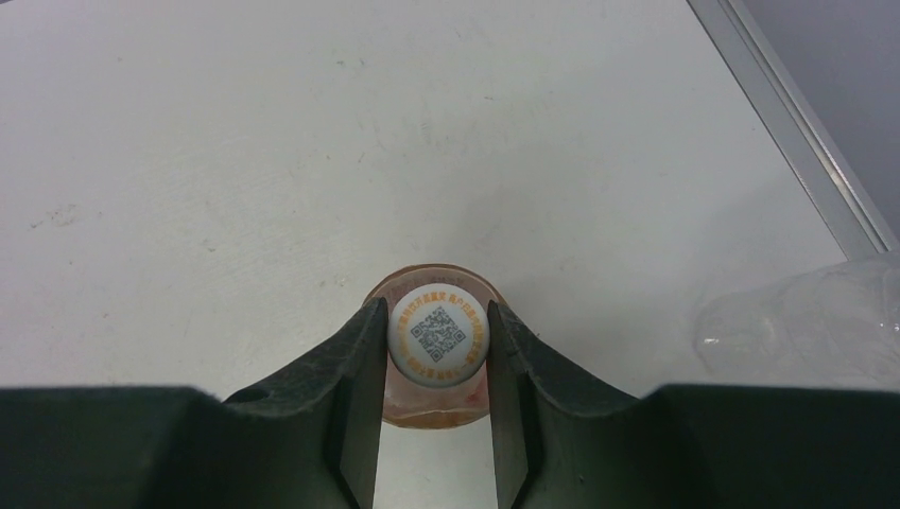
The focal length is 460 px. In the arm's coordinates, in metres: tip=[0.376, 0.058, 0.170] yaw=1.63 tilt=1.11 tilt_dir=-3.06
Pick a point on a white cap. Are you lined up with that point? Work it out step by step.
White cap: pixel (438, 334)
Spot straight below the gripper: (437, 310)
Offset right in the picture ≈ 0.001 m
Offset up in the picture ≈ -0.009 m
Picture right, in the arm's axes = (cos(yaw), sin(yaw)) = (cos(1.63), sin(1.63)) = (-0.059, 0.998)
Picture up, in the arm's axes = (-sin(yaw), cos(yaw)) = (-0.998, -0.059)
Move = offset right · picture right + offset up · picture up = 0.001 · (-0.059, 0.998) + (-0.009) · (-0.998, -0.059) = (0.009, 0.002) m
Target = tip + move = (0.376, 0.058) + (0.009, 0.002) = (0.385, 0.060) m
Length of the move = √(0.009² + 0.002²) = 0.009 m
Lined up (within 0.02 m)? 0.009 < 0.02, so yes
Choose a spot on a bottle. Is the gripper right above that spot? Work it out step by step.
Bottle: pixel (805, 331)
Spot straight below the gripper: (437, 310)
Offset right in the picture ≈ 0.168 m
Offset up in the picture ≈ -0.003 m
Picture right, in the arm's axes = (cos(yaw), sin(yaw)) = (cos(1.63), sin(1.63)) = (-0.059, 0.998)
Picture up, in the arm's axes = (-sin(yaw), cos(yaw)) = (-0.998, -0.059)
Move = offset right · picture right + offset up · picture up = 0.168 · (-0.059, 0.998) + (-0.003) · (-0.998, -0.059) = (-0.007, 0.168) m
Target = tip + move = (0.376, 0.058) + (-0.007, 0.168) = (0.369, 0.226) m
Length of the move = √((-0.007)² + 0.168²) = 0.168 m
Lined up (within 0.02 m)? 0.168 ≥ 0.02, so no
